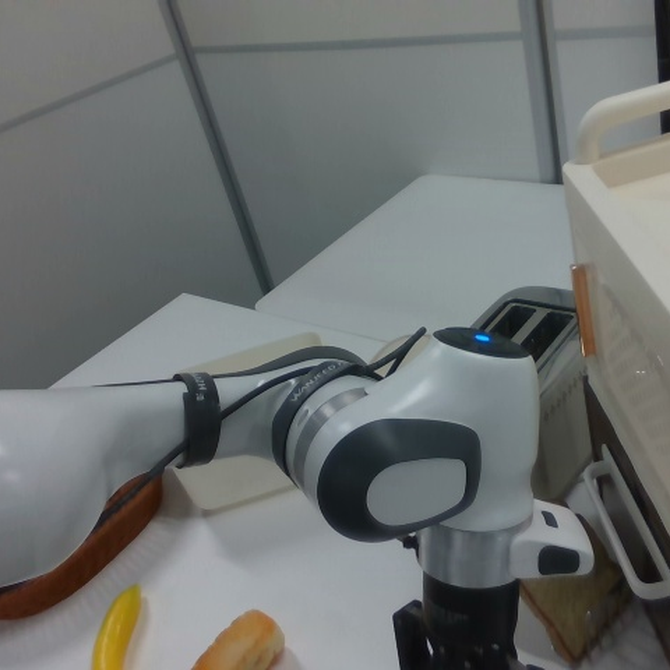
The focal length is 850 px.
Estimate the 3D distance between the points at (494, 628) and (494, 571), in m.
0.055
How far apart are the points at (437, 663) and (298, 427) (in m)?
0.246
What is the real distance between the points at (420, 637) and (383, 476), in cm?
25.4
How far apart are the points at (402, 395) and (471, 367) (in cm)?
4.9
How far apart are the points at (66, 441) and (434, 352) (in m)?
0.239
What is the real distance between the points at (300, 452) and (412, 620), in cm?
22.9
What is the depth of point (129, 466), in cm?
55.5
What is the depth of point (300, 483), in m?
0.568
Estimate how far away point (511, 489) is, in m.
0.592
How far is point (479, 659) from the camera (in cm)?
65.2
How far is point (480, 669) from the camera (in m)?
0.653
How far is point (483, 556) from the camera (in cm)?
59.8
